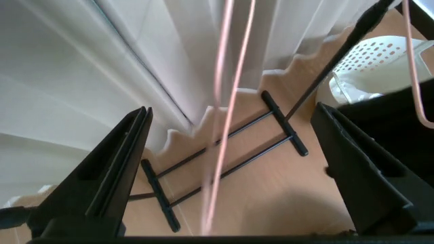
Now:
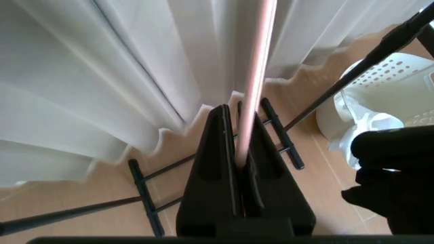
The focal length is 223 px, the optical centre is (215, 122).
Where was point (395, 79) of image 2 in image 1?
[388, 61]
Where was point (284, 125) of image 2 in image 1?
[285, 115]
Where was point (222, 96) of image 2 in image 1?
[225, 94]
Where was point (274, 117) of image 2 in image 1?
[275, 108]
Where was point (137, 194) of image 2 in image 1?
[150, 191]
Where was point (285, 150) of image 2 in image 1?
[288, 139]
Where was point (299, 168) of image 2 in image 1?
[303, 154]
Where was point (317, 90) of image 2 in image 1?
[314, 79]
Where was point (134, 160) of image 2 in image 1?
[146, 160]
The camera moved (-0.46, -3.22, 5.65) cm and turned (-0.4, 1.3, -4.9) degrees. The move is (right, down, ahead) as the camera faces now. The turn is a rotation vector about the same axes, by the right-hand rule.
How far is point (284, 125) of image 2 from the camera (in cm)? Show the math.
Same point in image 1: (285, 115)
Lens distortion: small
Corrected for the turn = (285, 115) rotated by (0.4, -1.3, 4.9) degrees = (280, 119)
Disparity in y = 119 - 125 = -6 px, too small to triangulate
Depth: about 115.4 cm
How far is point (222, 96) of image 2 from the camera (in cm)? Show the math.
Same point in image 1: (225, 94)
Lens distortion: small
Corrected for the turn = (225, 94) rotated by (0.4, -1.3, 4.9) degrees = (222, 93)
Disparity in y = 93 - 96 = -3 px, too small to triangulate
Depth: about 97.2 cm
